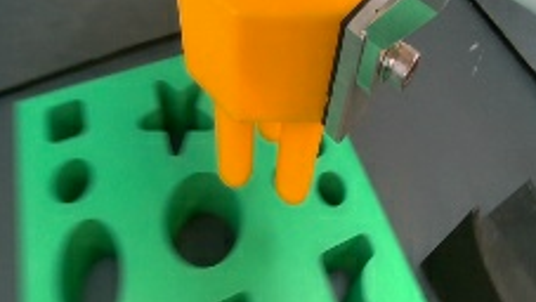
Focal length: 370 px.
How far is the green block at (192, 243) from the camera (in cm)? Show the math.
Real size ≈ 24.1 cm
Edge pixels: (20, 243), (397, 243)
Apparent size = 397 - 20 = 377 px
Depth = focal length * real size / apparent size = 370 * 24.1 / 377 = 23.7 cm
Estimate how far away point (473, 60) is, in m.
0.41
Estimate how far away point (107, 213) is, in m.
0.24
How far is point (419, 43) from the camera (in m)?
0.42
